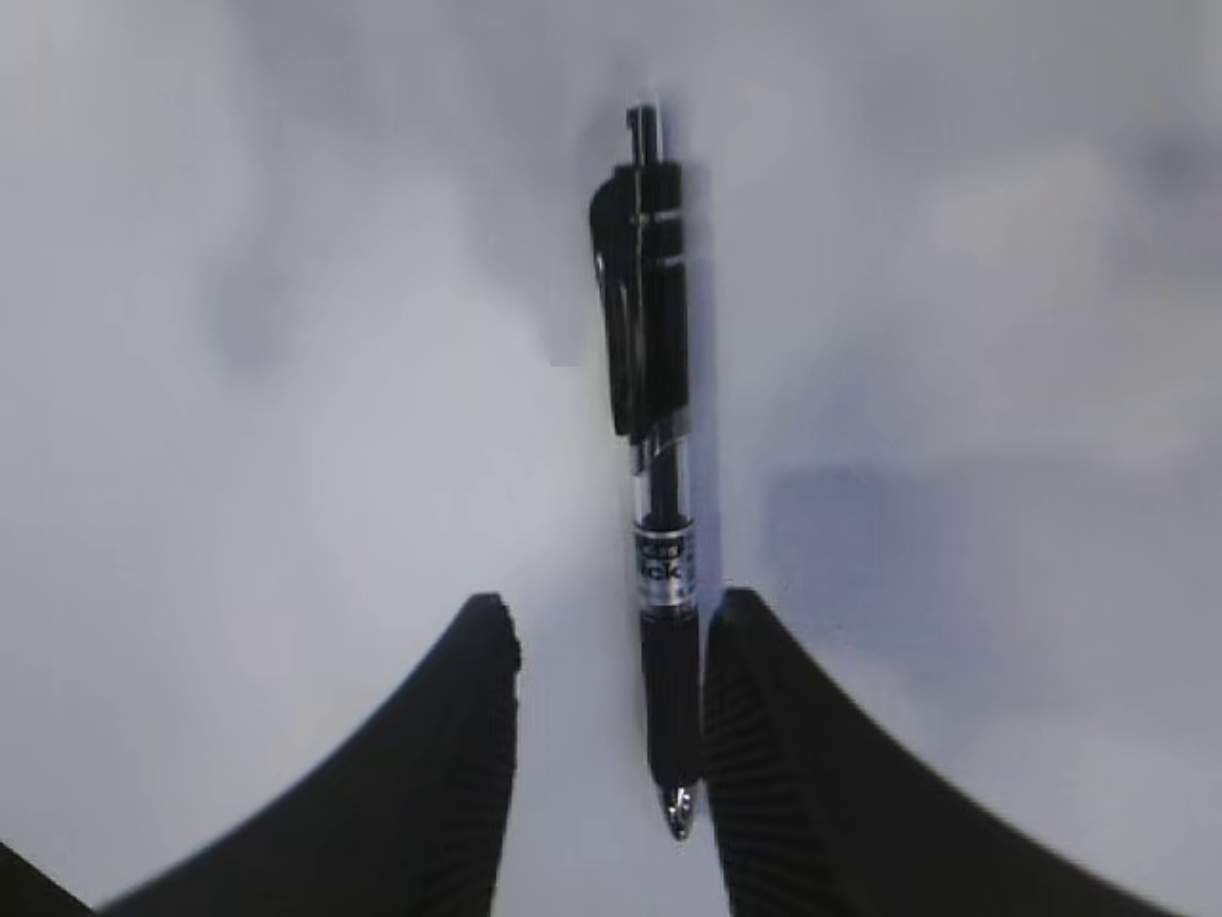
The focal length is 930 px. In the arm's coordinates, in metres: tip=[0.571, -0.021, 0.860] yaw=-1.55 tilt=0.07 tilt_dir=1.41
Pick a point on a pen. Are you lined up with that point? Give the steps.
Pen: pixel (653, 440)
Where the gripper would land: (620, 445)
Gap right in the image: about 0.006 m
Gap up in the image: about 0.002 m
Image right, in the arm's axes = (cos(yaw), sin(yaw)) = (cos(-1.55), sin(-1.55)) = (0.021, -1.000)
Image up, in the arm's axes = (-sin(yaw), cos(yaw)) = (1.000, 0.021)
Move = gap right * image right + gap up * image up = 0.006 * (0.021, -1.000) + 0.002 * (1.000, 0.021) = (0.002, -0.006) m
Target = tip + move = (0.571, -0.021) + (0.002, -0.006) = (0.573, -0.027) m
Length of the move = sqrt(0.002^2 + (-0.006)^2) = 0.006 m
Lined up (within 0.02 m)? 0.006 < 0.02, so yes
